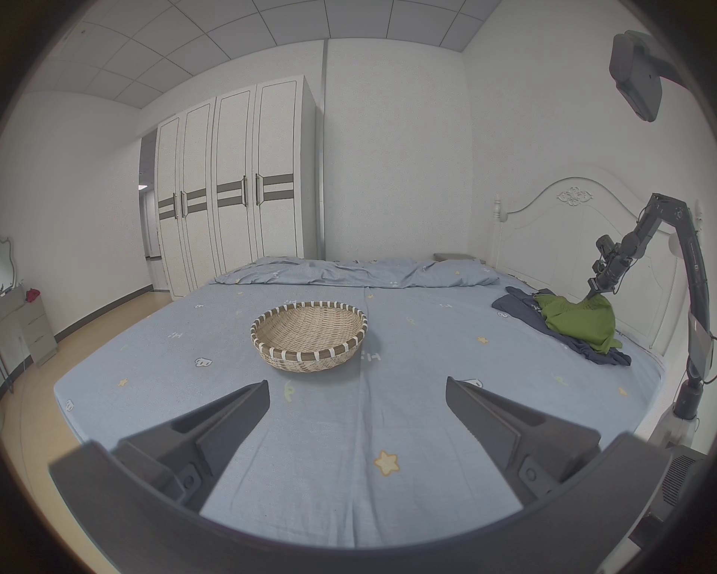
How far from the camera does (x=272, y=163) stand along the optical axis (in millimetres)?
1218

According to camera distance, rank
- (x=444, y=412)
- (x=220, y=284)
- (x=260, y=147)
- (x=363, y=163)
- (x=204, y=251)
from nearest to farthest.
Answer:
1. (x=444, y=412)
2. (x=220, y=284)
3. (x=260, y=147)
4. (x=204, y=251)
5. (x=363, y=163)

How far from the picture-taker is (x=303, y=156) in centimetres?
128.3

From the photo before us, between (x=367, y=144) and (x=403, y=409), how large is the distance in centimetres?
207.9

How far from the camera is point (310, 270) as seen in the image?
3.245ft

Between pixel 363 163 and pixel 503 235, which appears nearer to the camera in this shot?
pixel 503 235

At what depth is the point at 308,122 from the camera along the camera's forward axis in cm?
129.0

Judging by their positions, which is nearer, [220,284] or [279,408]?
[279,408]

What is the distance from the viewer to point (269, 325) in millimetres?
486

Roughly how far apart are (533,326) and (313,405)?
726 mm

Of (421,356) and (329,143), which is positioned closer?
(421,356)

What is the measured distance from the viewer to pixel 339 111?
1501 mm

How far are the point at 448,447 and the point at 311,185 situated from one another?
186.7 cm

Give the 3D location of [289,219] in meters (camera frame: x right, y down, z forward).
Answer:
(-0.513, -0.510, 1.359)

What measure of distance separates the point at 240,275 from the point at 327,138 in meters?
1.549

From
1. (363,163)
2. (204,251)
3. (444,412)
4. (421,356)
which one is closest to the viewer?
(444,412)

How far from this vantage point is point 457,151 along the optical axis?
161.3 centimetres

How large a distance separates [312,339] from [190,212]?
1.760 m

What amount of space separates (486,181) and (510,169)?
36.9 centimetres

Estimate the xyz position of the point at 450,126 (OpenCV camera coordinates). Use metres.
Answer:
(0.942, -1.650, 1.518)

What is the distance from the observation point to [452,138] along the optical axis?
1565 mm

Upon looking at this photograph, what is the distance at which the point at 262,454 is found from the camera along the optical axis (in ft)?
0.677

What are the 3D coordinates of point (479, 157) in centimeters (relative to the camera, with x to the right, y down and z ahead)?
(117.5, -126.3, 146.8)
